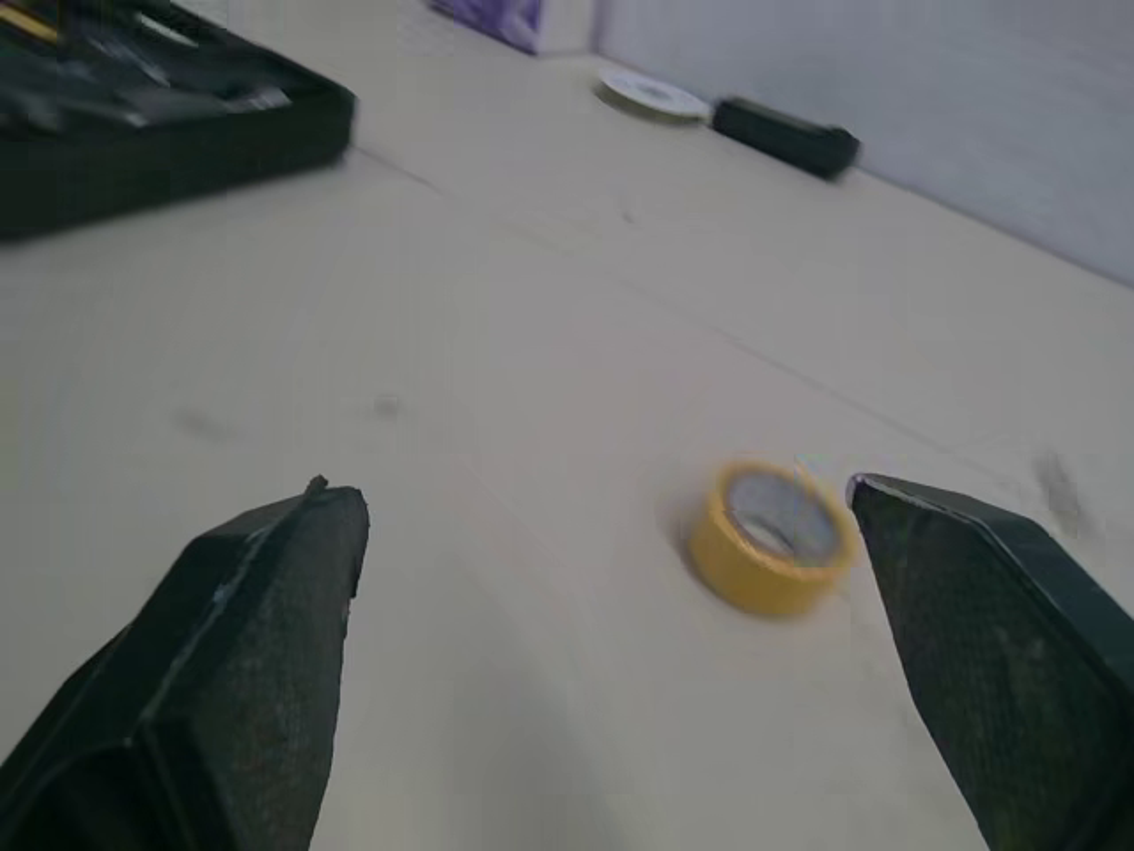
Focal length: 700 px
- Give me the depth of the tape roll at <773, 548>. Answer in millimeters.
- 189 mm
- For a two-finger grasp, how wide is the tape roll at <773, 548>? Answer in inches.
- 1.6 in
